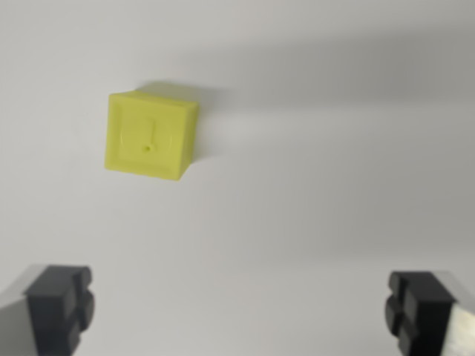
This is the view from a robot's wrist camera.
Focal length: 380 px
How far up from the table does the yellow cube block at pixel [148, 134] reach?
5.1 centimeters
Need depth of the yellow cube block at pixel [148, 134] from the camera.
27.1 centimeters
